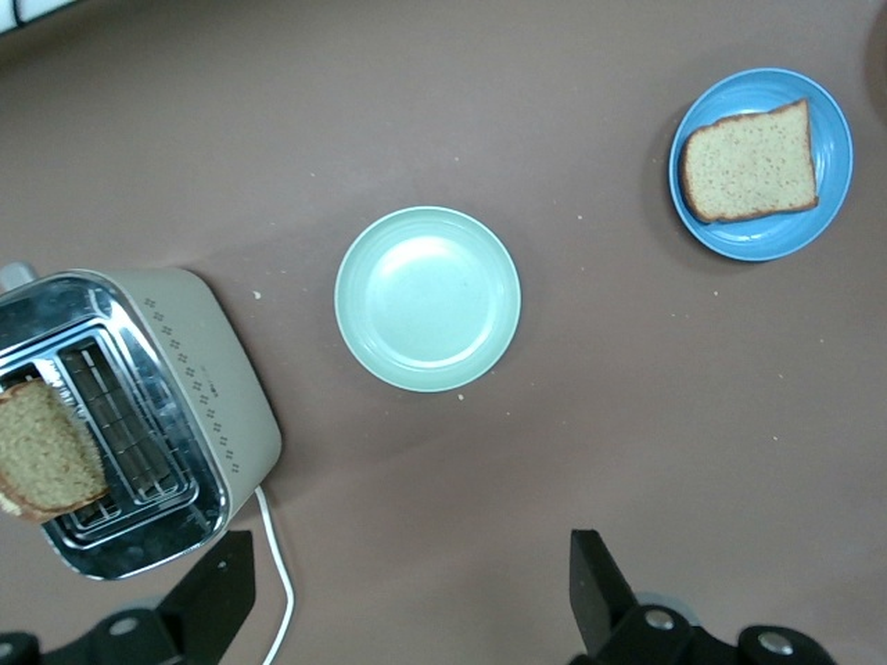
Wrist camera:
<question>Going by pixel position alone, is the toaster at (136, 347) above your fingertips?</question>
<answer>yes</answer>
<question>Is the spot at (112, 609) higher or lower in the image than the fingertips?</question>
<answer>lower</answer>
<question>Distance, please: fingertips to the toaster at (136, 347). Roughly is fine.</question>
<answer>14 in</answer>
